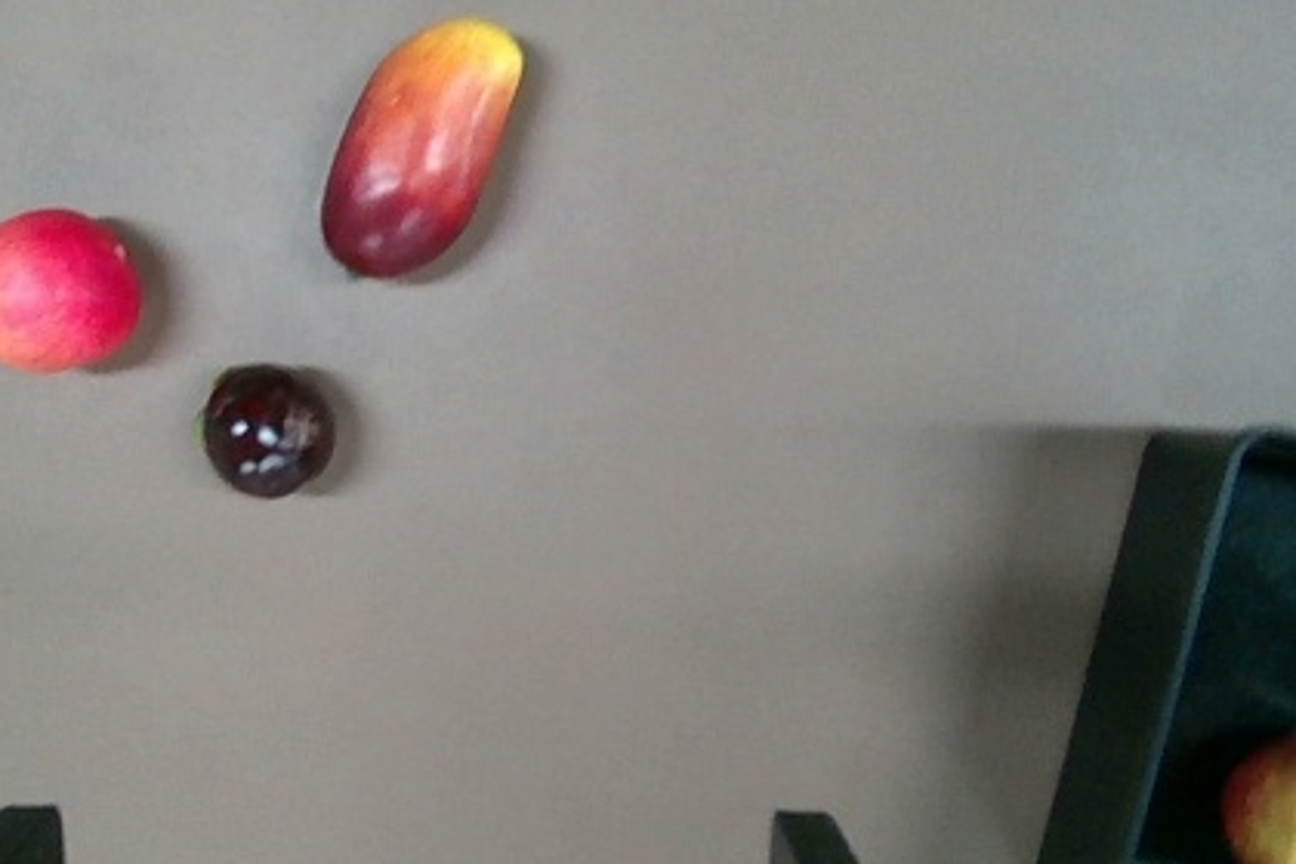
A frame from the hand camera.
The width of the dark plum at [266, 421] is 6 centimetres.
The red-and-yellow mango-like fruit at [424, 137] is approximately 6 centimetres in width.
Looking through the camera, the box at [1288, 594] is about 51 centimetres away.
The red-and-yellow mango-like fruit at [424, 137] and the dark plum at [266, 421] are 14 centimetres apart.
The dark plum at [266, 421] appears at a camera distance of 53 centimetres.
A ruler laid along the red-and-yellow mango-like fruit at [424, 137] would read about 12 centimetres.
